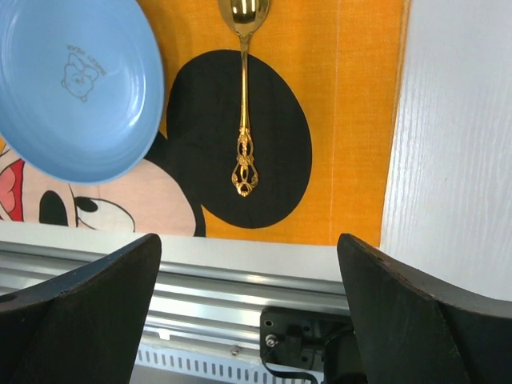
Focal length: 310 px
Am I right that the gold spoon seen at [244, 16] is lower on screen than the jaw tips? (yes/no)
No

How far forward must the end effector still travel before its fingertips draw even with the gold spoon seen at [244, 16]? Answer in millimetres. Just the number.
184

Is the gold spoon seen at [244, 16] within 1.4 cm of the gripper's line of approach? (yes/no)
No

